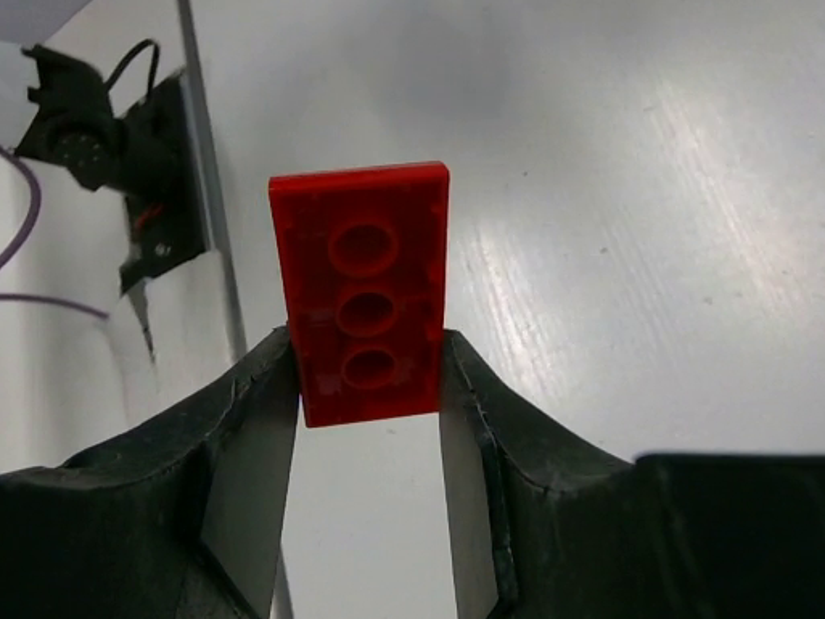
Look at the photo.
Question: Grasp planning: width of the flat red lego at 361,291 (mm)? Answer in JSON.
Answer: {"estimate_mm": 31}

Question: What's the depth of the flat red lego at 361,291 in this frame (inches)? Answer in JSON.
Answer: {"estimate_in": 4.8}

